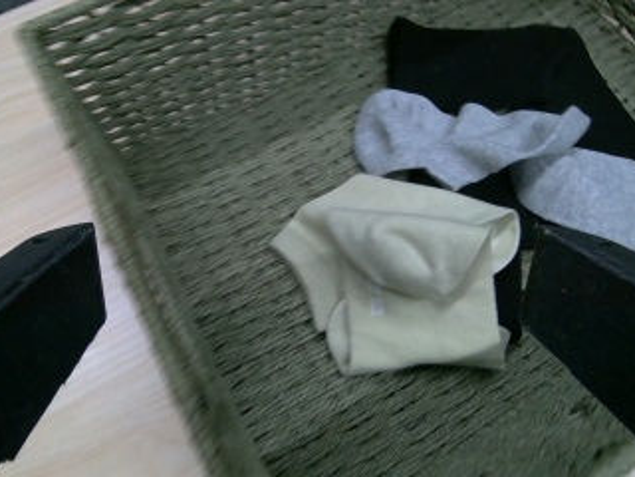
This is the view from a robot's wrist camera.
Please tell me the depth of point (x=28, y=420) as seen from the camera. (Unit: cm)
approx. 6.6 centimeters

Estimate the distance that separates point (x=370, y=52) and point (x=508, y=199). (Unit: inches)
approx. 5.8 inches

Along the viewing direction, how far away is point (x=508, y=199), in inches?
approx. 11.1 inches

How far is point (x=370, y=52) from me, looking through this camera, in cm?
approx. 32.6 centimeters

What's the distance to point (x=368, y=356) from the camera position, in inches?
approx. 9.4 inches

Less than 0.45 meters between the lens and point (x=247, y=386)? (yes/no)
yes

